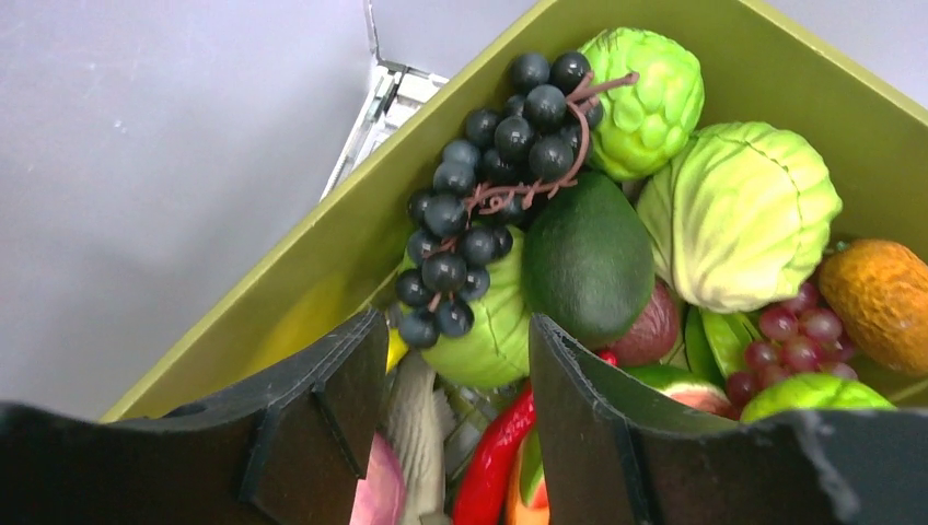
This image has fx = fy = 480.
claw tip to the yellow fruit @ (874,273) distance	20.6 cm
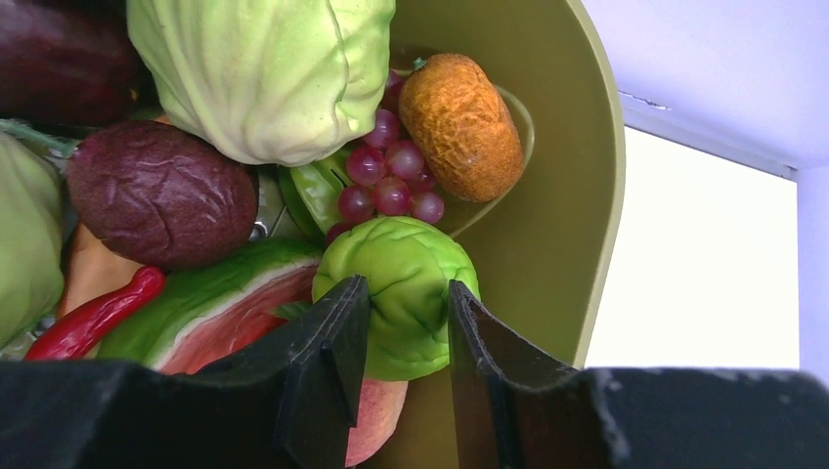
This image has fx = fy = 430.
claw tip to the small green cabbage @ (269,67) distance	8.3 cm
